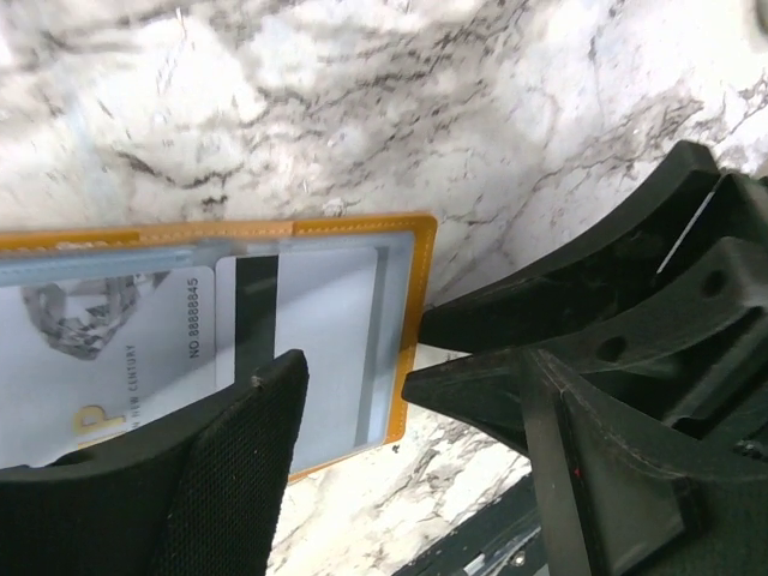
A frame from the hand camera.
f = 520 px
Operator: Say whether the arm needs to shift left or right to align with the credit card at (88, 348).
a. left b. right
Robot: a.
